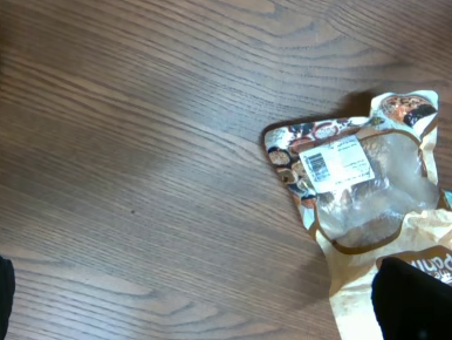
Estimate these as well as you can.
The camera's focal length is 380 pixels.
Estimate how far the barcode sits to the left or right of the gripper tips. Use mm. Answer in a sentence. Answer: Lining my fingers up with the barcode takes a sideways move of 108 millimeters to the right.
what's the forward distance to the barcode from the fingertips along the gripper's axis
Use mm. Answer in a sentence. Answer: Moving straight along its axis, the tool tip reaches the level of the barcode after 208 millimeters.
